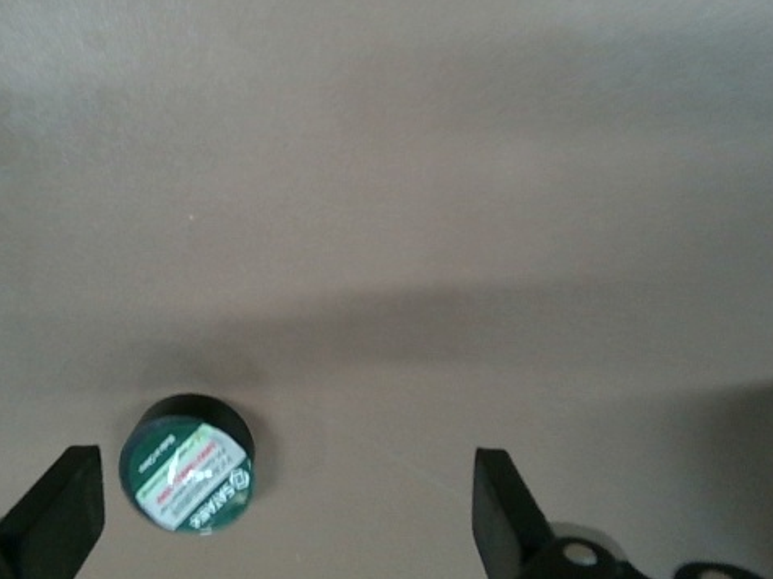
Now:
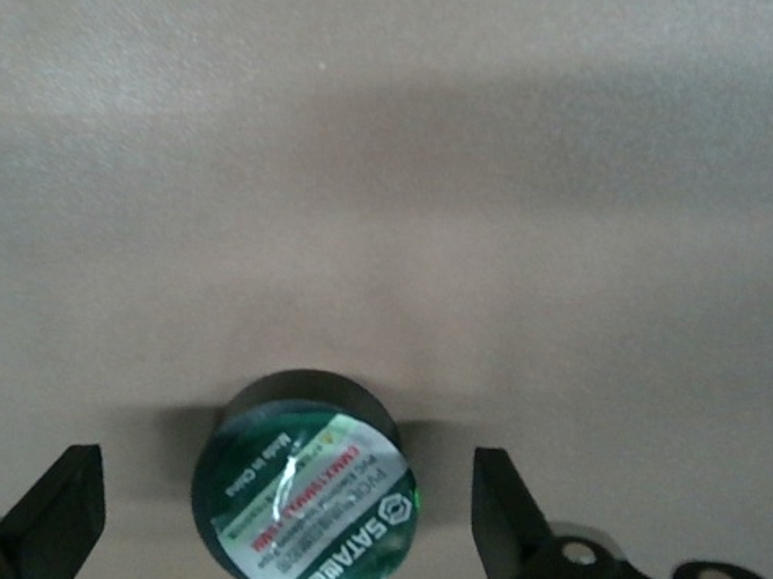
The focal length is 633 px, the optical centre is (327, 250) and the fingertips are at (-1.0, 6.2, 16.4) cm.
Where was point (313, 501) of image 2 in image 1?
[190, 474]
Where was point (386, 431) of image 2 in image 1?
[235, 433]
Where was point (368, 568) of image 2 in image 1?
[226, 515]
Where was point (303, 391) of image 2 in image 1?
[185, 410]
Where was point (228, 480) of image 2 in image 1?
[140, 462]
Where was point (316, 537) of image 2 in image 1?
[194, 496]
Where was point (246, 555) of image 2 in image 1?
[153, 506]
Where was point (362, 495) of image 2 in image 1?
[219, 471]
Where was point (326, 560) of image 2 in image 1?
[200, 510]
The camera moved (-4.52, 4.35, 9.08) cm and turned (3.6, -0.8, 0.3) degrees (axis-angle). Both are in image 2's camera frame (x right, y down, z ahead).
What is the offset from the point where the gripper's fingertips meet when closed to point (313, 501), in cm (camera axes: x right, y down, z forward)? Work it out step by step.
Same point in image 1: (190, 474)
Lens distortion: small
Without the rotation = (190, 474) rotated by (-3.6, 0.8, -0.3) degrees = (197, 520)
Disparity in x = 197 − 313 = -116 px
Pixels from centre = 197 − 327 = -130 px
Depth = (focal length × move right − pixels from centre × move ahead) ÷ disparity = (633 × (-4.52) − (-130) × 9.08) ÷ (-116) = (-2861.16 − (-1180.4)) ÷ (-116) = -1680.76 ÷ (-116) = 14.5 cm
Right of the camera = (x − centre x) × depth ÷ focal length = (313 − 327) × 14.5 ÷ 633 = -0.3 cm
Down from the camera = (y − centre y) × depth ÷ focal length = (501 − 250) × 14.5 ÷ 633 = 5.7 cm
Offset = (right, down, depth) − fingertips = (-0.3, 5.7, 14.5) − (-1.0, 6.2, 16.4) = (0.7, -0.5, -1.9) cm
Would the fingertips close on that exact spot? yes
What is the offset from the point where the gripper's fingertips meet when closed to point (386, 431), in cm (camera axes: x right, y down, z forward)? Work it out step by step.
Same point in image 1: (235, 433)
Lens distortion: small
Without the rotation = (235, 433) rotated by (-3.6, 0.8, -0.3) degrees = (243, 477)
Disparity in x = 243 − 386 = -143 px
Pixels from centre = 243 − 327 = -84 px
Depth = (focal length × move right − pixels from centre × move ahead) ÷ disparity = (633 × (-4.52) − (-84) × 9.08) ÷ (-143) = (-2861.16 − (-762.72)) ÷ (-143) = -2098.44 ÷ (-143) = 14.7 cm
Right of the camera = (x − centre x) × depth ÷ focal length = (386 − 327) × 14.7 ÷ 633 = 1.4 cm
Down from the camera = (y − centre y) × depth ÷ focal length = (431 − 250) × 14.7 ÷ 633 = 4.2 cm
Offset = (right, down, depth) − fingertips = (1.4, 4.2, 14.7) − (-1.0, 6.2, 16.4) = (2.4, -2.0, -1.7) cm
Would the fingertips close on that exact spot? no
